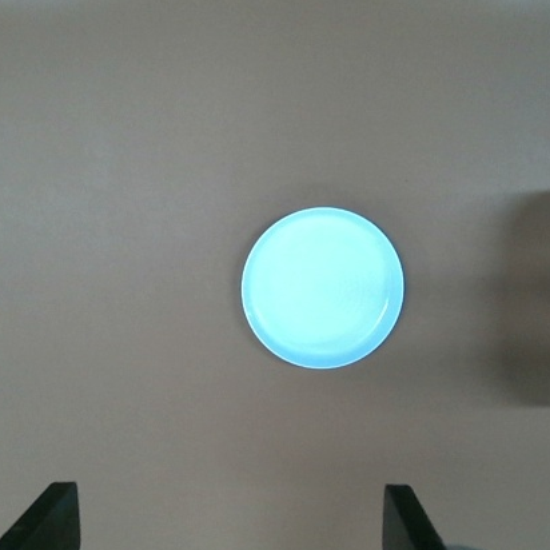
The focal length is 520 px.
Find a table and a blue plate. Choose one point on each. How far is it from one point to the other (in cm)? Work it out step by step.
Table: pixel (230, 513), depth ≈ 65.7 cm
Blue plate: pixel (323, 289), depth ≈ 61.0 cm
Offset in the image plane ≈ 30.4 cm
Depth offset = 65.7 - 61.0 = 4.7 cm
Straight-line distance = √(offset in the image plane² + depth offset²) = √(30.4² + 4.7²) = 30.8 cm
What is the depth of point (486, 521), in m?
0.653
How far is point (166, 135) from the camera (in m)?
0.590
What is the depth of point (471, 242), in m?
0.602
